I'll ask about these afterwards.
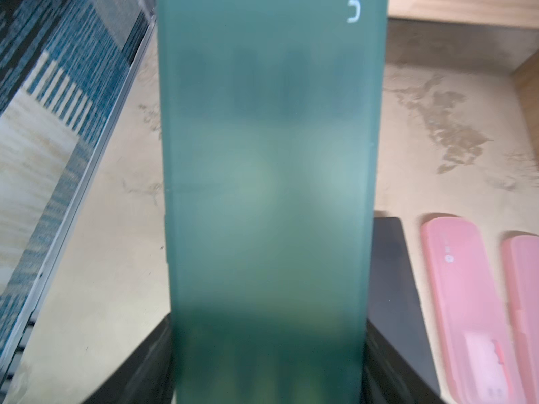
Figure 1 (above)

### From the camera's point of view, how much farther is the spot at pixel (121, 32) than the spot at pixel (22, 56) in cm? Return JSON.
{"value_cm": 15.0}

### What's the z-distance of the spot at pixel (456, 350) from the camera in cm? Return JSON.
{"value_cm": 27.4}

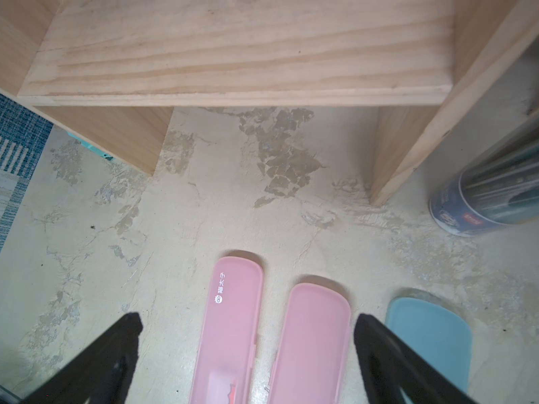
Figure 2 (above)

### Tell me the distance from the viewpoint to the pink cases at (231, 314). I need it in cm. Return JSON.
{"value_cm": 30.6}

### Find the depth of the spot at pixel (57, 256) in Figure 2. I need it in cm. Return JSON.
{"value_cm": 41.5}

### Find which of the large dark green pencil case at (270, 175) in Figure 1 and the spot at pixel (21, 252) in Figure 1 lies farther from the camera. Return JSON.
{"value": "spot at pixel (21, 252) in Figure 1"}

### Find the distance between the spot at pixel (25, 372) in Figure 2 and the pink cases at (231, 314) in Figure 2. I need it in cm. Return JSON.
{"value_cm": 40.7}

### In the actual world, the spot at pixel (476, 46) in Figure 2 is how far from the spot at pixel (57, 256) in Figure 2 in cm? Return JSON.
{"value_cm": 62.2}

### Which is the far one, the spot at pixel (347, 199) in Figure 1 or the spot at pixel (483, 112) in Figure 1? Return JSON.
{"value": "spot at pixel (483, 112) in Figure 1"}

